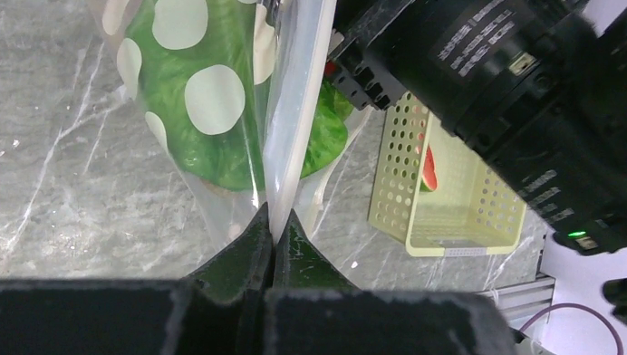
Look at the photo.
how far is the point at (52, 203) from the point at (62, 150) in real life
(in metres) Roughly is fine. 0.05
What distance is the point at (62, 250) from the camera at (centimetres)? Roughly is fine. 34
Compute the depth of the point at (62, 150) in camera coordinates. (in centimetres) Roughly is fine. 33
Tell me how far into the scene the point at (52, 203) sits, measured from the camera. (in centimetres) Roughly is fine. 33
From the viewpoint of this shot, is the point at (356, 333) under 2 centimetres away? No.
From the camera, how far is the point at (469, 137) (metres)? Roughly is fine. 0.15
